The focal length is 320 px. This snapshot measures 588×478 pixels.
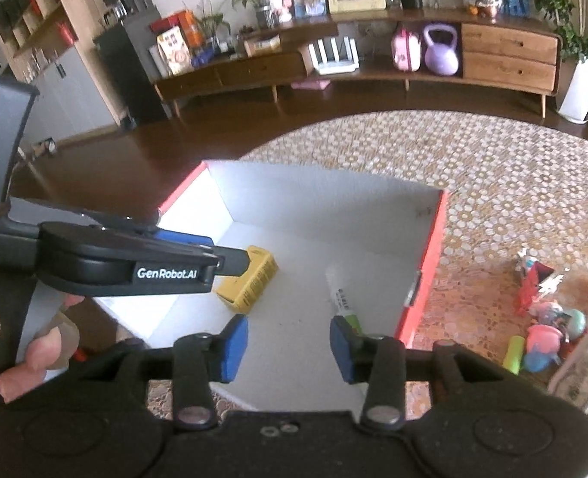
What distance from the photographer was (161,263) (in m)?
0.13

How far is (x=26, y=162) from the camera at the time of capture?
136.98 inches

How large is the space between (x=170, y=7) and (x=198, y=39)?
393 millimetres

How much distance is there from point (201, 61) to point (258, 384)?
6.920ft

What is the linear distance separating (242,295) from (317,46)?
169.8cm

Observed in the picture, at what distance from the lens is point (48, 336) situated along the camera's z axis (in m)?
0.13

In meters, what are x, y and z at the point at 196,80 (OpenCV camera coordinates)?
(-0.638, -1.052, 1.868)

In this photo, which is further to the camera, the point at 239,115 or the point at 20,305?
the point at 239,115

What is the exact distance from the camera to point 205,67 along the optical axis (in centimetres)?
176.6

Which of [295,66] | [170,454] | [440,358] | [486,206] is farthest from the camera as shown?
[295,66]

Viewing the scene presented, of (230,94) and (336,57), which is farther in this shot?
(230,94)

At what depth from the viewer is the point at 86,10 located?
68.33 inches

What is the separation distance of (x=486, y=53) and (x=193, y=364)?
1653 millimetres

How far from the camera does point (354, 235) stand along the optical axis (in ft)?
1.12

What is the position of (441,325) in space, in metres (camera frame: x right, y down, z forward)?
(0.140, 0.081, 0.273)

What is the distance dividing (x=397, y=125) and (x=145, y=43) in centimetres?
215.2

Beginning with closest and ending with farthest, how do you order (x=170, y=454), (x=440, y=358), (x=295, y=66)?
(x=170, y=454)
(x=440, y=358)
(x=295, y=66)

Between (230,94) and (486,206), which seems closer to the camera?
(486,206)

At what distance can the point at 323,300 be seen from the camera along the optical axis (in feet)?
1.06

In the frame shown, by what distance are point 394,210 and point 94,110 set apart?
310.5 centimetres

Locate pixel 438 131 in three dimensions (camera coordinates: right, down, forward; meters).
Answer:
(0.242, -0.182, 0.477)

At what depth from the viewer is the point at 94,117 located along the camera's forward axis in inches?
97.71

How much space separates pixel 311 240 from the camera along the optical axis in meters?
0.38
